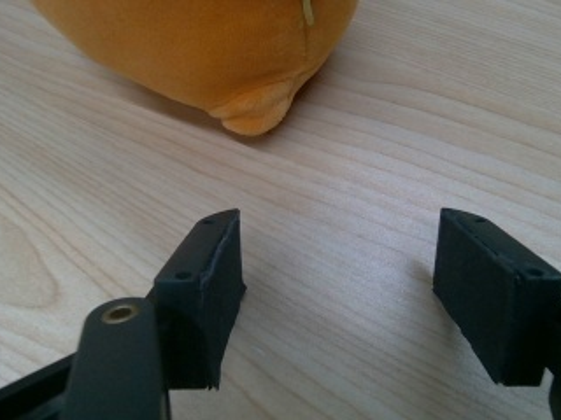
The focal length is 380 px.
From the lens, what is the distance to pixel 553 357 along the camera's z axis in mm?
61

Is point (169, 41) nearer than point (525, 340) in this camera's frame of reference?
No

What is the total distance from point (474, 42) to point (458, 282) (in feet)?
0.42

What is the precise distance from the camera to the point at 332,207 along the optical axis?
0.12 metres

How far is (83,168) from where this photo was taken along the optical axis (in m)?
0.14

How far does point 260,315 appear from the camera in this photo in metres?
0.10

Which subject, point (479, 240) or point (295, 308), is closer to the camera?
point (479, 240)

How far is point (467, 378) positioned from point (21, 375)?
0.11m

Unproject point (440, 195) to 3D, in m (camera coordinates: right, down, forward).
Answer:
(0.052, -0.005, 0.121)

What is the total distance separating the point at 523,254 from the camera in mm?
66

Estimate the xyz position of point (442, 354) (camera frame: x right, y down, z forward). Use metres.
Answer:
(0.042, 0.038, 0.096)

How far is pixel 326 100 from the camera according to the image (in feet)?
0.48

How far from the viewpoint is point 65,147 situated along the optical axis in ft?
0.46

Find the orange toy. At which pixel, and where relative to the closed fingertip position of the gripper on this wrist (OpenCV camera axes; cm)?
(198, 53), offset (-3.8, -4.9, -0.7)

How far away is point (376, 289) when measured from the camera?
10.6 cm

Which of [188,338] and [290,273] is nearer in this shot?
[188,338]

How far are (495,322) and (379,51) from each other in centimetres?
12.9

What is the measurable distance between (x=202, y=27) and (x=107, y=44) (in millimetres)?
32
